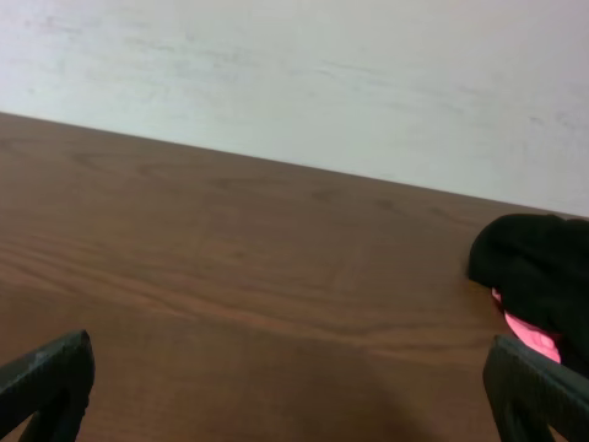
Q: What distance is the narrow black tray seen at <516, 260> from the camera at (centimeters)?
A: No narrow black tray visible.
Q: Can you tell how far the pale wall seen at <292, 74> is from the camera (centimeters)?
A: 55.4 cm.
Q: So how far is the spot at <199, 195> from the spot at <509, 63> (centimeters)?
A: 43.4 cm.
